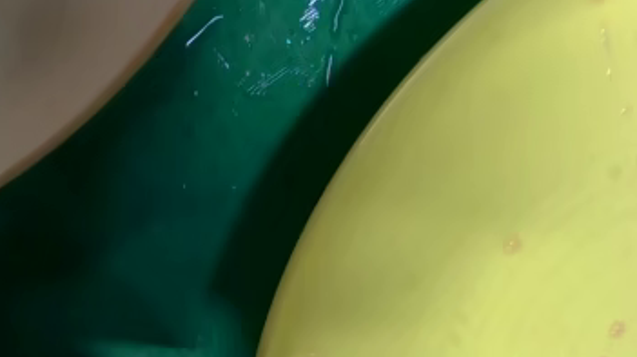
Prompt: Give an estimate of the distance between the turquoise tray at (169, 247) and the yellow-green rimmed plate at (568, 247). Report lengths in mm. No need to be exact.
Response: 78 millimetres

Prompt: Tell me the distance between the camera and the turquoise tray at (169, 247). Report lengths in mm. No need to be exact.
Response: 103 millimetres

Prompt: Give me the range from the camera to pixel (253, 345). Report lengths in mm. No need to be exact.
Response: 109 millimetres

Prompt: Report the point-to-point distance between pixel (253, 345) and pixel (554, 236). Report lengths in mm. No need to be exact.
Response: 62 millimetres

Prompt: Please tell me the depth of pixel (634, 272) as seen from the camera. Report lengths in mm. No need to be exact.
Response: 128 millimetres

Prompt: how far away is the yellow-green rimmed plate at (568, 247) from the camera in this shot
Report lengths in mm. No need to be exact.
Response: 122 millimetres

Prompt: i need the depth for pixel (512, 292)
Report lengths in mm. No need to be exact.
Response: 121 millimetres

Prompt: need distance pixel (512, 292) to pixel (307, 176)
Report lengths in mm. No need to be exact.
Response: 48 millimetres

